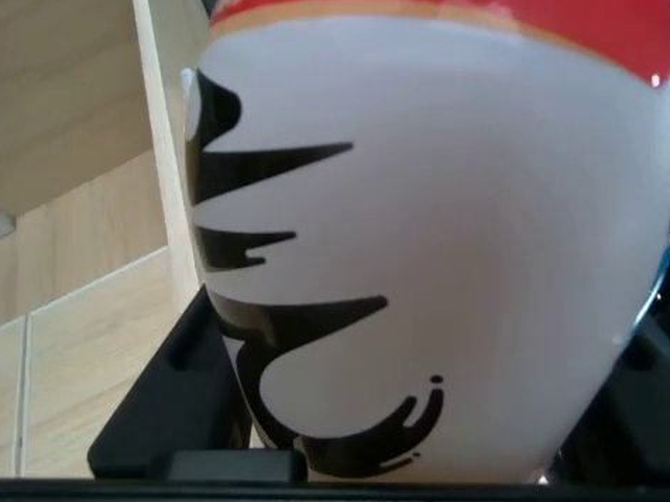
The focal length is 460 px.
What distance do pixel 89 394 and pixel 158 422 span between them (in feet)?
0.991

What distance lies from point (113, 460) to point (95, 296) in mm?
338

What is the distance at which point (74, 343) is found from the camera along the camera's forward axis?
0.357 metres

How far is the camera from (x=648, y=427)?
0.215 ft

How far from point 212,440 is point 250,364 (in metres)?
0.012

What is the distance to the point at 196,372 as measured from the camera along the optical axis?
0.081 m

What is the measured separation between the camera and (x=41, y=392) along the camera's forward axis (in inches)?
13.72

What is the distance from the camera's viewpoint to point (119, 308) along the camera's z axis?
0.353 metres

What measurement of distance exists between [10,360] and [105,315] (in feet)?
0.310

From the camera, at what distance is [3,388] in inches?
14.48

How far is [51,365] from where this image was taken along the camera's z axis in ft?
1.170

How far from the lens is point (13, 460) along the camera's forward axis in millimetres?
332

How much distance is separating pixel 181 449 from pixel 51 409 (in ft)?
1.092

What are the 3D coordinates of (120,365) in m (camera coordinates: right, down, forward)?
(-0.146, 0.079, 0.329)

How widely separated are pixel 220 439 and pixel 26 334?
388 mm

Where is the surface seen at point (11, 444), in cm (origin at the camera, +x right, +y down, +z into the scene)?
(-22.5, 13.6, 33.9)

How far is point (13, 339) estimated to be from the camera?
389 millimetres

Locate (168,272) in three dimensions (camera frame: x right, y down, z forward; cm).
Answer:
(-12.0, 1.6, 34.7)
